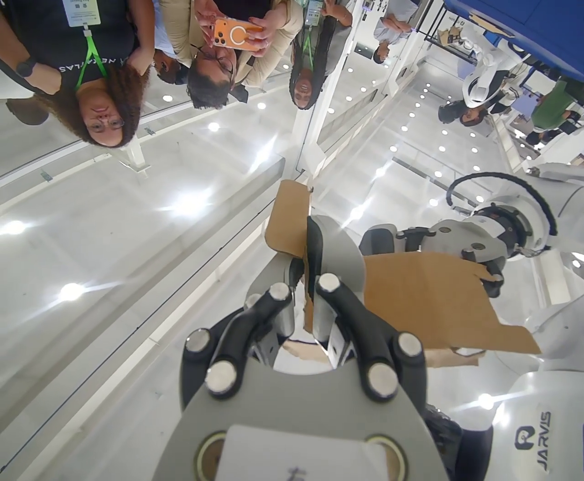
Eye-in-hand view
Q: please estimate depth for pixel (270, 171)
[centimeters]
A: Around 501.0 cm
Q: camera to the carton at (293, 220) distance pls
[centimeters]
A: Around 12.3 cm
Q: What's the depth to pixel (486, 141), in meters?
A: Around 5.643 m
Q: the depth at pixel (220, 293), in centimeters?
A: Around 394.1 cm
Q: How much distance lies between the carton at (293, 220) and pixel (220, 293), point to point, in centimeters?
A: Around 427.8 cm
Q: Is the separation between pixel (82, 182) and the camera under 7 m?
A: Yes
